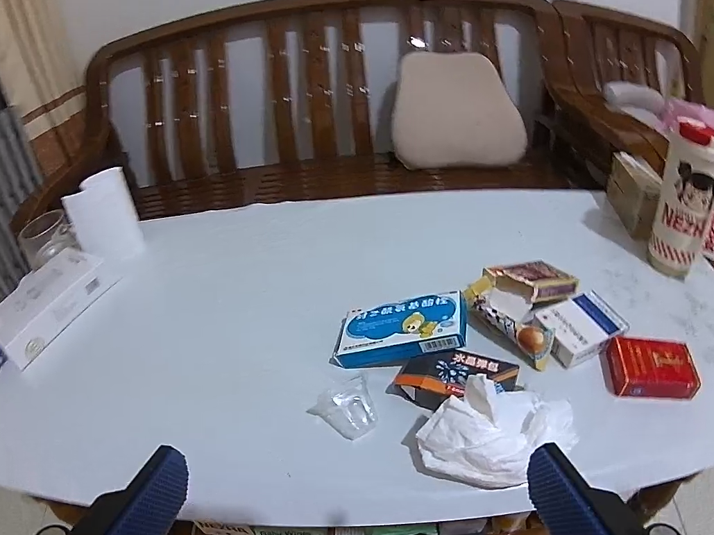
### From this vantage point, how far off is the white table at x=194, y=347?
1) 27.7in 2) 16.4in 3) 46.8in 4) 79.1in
2

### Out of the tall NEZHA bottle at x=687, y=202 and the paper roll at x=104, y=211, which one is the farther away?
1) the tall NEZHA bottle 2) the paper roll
2

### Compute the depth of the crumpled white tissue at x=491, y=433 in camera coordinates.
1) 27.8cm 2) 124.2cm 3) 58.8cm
1

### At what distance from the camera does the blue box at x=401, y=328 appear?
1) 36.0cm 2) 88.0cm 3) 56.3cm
1

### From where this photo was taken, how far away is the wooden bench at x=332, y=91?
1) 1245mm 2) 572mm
1

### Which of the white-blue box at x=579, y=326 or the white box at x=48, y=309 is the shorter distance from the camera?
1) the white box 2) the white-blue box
2

